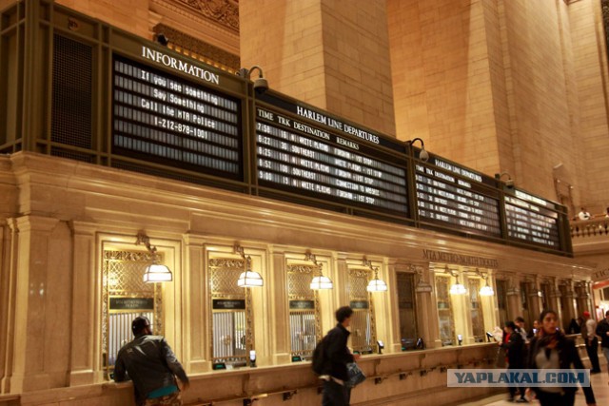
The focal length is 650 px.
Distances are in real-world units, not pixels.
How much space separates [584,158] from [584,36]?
611cm

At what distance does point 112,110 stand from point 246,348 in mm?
3299

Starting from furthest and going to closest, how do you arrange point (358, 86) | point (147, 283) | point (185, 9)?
point (185, 9), point (358, 86), point (147, 283)

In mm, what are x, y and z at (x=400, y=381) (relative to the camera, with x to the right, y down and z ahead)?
(1530, 2862, 10453)

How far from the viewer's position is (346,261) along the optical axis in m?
9.86

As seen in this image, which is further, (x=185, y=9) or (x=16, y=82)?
(x=185, y=9)

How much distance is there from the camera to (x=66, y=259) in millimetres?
6094

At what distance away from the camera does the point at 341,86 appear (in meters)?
12.2

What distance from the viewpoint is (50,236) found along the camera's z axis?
599cm

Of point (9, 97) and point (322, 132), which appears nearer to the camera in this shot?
point (9, 97)

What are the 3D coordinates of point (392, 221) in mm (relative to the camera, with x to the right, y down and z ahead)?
(1524, 313, 11312)

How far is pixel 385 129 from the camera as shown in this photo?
43.4 ft

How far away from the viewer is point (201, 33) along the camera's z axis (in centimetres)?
1961

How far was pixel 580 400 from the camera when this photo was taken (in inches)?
440

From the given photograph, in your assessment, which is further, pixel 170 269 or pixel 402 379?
pixel 402 379

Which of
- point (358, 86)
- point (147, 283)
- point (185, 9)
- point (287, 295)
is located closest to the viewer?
point (147, 283)

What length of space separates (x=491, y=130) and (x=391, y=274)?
10.2 meters

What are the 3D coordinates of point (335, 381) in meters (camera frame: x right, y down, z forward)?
(0.33, 1.89, 6.89)

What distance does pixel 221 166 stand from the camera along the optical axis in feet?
26.5

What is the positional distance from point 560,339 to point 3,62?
589 cm

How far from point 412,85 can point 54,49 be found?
1637 cm

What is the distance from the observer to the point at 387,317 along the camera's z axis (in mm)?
10617

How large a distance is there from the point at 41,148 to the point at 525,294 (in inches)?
507
